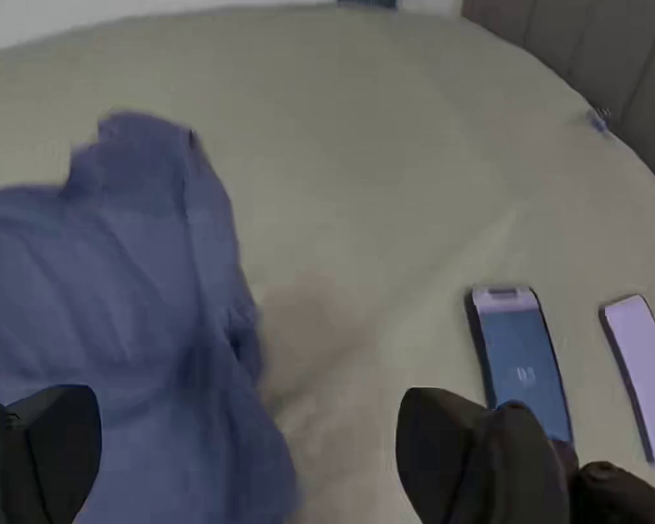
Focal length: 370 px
the spot at pixel <442, 121> distance from viewpoint (cm) = 44.9
measured depth of the spot at pixel <135, 187> (cm) = 28.2
the spot at pixel <207, 502> z-depth (cm) = 18.8
